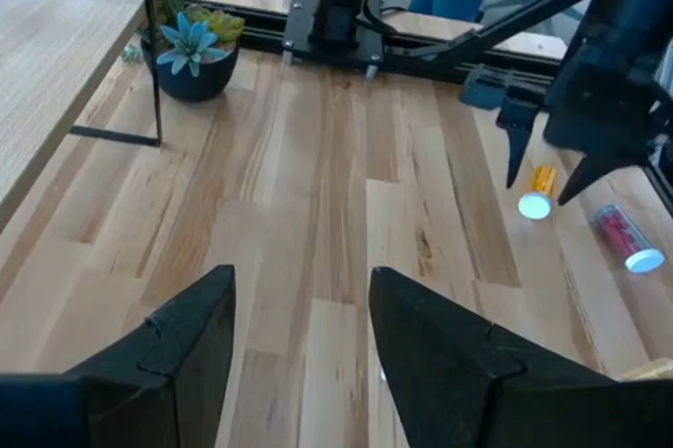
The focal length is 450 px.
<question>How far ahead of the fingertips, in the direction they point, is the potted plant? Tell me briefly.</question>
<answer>35 cm forward.</answer>
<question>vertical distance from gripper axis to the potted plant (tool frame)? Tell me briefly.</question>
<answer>It's 7 cm up.</answer>
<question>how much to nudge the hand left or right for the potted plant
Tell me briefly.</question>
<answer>That's 8 cm left.</answer>
